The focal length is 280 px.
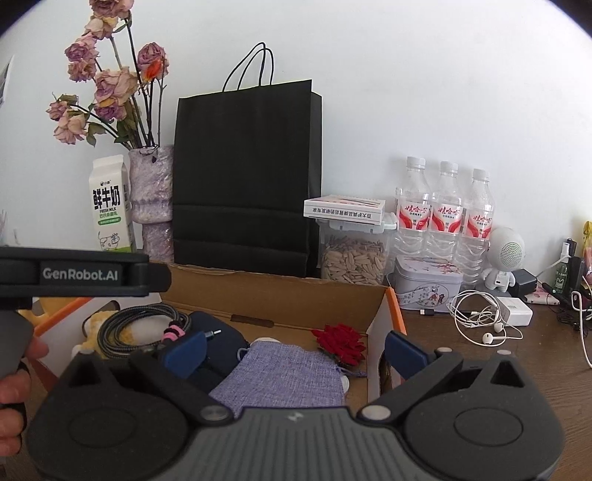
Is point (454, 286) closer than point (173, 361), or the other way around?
point (173, 361)

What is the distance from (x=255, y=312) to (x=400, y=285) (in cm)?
21.1

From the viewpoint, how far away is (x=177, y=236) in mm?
473

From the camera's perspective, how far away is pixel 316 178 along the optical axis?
1.376ft

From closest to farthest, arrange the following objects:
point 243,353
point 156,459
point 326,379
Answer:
point 156,459, point 326,379, point 243,353

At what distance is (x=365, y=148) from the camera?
44.7 centimetres

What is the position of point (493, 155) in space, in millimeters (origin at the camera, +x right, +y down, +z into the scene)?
(366, -208, 386)

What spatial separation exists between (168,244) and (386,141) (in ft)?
1.490

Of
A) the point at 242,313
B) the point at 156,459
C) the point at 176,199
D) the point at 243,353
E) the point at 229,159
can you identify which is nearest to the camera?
the point at 156,459

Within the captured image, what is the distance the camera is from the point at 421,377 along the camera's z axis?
70 millimetres

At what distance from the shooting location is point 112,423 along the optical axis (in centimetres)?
4.4

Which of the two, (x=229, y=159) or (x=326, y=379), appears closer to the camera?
(x=326, y=379)

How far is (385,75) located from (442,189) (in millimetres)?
231

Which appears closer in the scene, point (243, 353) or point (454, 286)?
point (243, 353)

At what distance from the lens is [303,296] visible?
317 millimetres

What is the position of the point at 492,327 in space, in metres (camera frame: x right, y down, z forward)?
(0.288, 0.089, 0.324)

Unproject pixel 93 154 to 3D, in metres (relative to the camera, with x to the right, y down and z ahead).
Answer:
(-0.584, -0.323, 0.582)

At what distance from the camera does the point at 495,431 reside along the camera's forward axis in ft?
0.132

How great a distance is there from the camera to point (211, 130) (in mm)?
396

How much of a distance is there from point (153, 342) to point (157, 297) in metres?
0.144

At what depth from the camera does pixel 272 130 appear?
14.55 inches

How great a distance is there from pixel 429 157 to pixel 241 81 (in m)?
0.379

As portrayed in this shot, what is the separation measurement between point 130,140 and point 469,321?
0.669m
